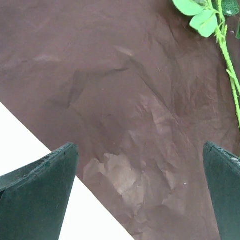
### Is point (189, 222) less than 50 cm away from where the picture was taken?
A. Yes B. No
A

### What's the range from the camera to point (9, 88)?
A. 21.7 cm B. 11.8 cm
A

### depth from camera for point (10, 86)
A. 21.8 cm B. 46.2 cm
A

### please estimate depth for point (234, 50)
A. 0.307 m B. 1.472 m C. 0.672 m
A

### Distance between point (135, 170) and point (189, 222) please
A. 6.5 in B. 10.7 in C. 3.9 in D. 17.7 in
C

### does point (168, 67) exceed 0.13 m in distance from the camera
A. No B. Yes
B

